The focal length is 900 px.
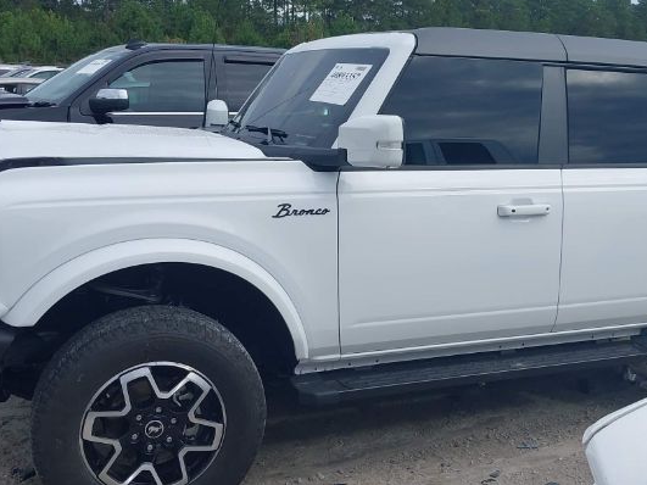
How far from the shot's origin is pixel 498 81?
4361mm

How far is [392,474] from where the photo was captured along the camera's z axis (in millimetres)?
4167

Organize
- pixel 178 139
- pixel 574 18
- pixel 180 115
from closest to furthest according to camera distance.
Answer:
1. pixel 178 139
2. pixel 180 115
3. pixel 574 18

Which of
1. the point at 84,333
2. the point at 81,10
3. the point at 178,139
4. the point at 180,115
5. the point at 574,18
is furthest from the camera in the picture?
the point at 81,10

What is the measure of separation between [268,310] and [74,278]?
0.85 m

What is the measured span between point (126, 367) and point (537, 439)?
2.25m

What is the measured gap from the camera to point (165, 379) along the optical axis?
350 cm

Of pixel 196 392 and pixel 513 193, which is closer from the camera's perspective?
pixel 196 392

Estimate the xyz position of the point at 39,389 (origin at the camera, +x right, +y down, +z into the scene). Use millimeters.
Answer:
(-1037, 536, 3382)

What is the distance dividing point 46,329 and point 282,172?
44.9 inches

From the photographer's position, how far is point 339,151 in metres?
3.71

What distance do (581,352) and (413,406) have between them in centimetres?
99

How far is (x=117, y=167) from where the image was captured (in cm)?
351

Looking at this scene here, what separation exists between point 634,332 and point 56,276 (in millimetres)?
2985

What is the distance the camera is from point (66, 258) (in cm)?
340

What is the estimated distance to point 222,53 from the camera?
7863 millimetres

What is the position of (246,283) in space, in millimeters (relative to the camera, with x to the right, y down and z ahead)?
(-316, 168, 3755)

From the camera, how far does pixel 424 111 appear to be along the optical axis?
4165 millimetres

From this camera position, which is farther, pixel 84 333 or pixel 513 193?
pixel 513 193

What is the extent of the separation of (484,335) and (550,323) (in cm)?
37

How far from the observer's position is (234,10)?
144ft

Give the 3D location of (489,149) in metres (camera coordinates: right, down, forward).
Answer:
(0.79, -0.44, 4.25)

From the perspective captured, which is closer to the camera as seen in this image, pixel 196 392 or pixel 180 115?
pixel 196 392
